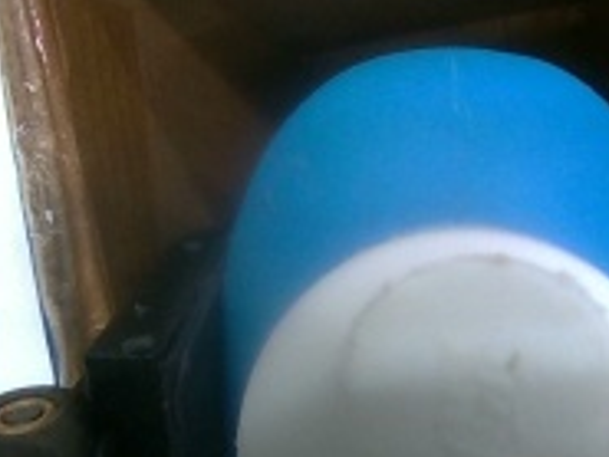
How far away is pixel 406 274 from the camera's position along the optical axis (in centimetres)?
6.1

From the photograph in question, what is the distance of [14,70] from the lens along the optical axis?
0.088m

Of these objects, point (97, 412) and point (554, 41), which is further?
point (554, 41)

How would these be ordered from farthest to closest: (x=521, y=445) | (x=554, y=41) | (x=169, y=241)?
(x=554, y=41), (x=169, y=241), (x=521, y=445)

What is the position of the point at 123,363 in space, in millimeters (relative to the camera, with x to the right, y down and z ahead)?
(-17, 13, 69)

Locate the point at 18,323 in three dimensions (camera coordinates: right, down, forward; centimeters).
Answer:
(-11.0, 3.7, 28.6)

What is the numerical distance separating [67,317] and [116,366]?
0.011 m

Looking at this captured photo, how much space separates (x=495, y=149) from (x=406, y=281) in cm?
2.2

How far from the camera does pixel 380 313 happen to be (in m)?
0.061

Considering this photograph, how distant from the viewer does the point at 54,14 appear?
0.299 ft

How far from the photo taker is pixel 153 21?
0.119m

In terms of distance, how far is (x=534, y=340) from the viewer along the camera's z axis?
0.058 metres

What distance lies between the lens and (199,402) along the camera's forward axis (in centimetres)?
7.7

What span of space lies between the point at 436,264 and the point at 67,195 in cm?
5.1

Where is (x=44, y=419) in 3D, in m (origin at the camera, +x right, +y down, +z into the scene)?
(-0.024, 0.018, 0.068)

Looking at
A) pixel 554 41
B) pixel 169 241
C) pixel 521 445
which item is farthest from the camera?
pixel 554 41

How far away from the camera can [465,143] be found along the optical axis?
0.075 m

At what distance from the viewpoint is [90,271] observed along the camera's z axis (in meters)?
0.078

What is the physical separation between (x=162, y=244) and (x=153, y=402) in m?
0.031

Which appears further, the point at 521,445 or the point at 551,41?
the point at 551,41

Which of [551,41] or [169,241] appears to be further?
[551,41]

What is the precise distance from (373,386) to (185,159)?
0.073 metres

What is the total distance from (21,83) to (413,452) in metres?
0.062
